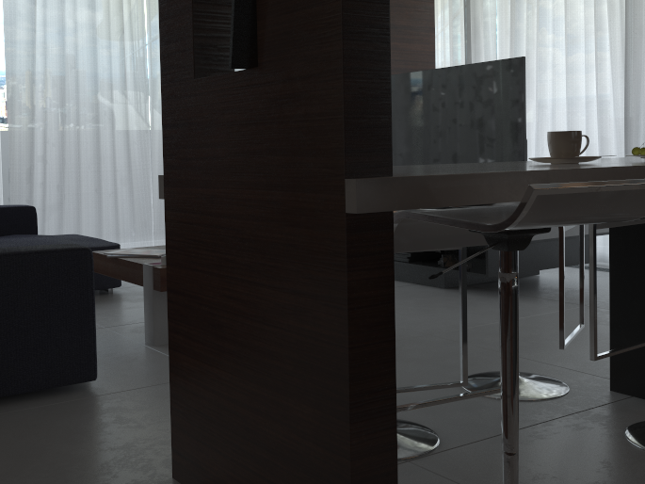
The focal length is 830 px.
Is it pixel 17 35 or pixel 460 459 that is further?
pixel 17 35

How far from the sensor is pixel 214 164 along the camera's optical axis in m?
1.81

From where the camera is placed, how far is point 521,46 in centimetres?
619

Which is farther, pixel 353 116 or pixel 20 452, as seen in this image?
pixel 20 452

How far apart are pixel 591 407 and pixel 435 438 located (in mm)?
598

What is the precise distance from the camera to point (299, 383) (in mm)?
1603

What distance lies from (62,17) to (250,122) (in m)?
4.80

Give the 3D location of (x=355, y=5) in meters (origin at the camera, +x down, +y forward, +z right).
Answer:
(-0.41, 1.42, 0.06)

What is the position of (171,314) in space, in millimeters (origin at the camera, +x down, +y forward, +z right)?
(179, 2039, -371)

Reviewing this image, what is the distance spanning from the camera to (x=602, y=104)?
5658mm

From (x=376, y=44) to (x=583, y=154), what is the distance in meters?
4.75

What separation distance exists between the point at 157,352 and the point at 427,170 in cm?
193

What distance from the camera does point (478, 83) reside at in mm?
4737

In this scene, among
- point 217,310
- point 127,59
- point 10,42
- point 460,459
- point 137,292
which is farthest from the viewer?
point 127,59

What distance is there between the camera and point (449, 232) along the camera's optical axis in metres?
1.95

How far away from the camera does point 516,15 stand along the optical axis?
242 inches

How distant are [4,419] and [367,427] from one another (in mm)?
1512

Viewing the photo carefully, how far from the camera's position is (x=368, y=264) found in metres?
1.48

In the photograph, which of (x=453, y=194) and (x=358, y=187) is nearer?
(x=358, y=187)

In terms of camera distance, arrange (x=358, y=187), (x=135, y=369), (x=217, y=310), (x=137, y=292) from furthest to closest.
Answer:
1. (x=137, y=292)
2. (x=135, y=369)
3. (x=217, y=310)
4. (x=358, y=187)

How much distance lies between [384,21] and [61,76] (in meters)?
4.99

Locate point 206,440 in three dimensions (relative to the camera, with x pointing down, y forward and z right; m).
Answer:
(0.46, 1.93, -0.27)

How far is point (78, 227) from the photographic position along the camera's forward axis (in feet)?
20.1
